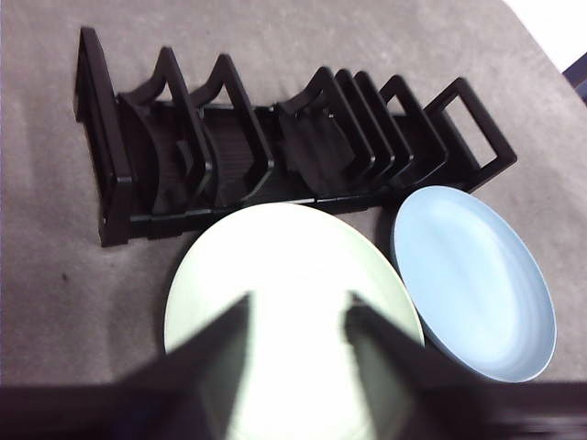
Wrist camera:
how far in front of the tool tip is the pale green plate located at (x=283, y=302), along the approach
Use centimetres. Return JSON.
Answer:
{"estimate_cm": 16.6}
How far do I shift left or right to line up with the pale green plate located at (x=283, y=302)? Use centimetres. Return JSON. Use signs: + is right.
Answer:
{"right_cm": -1.3}
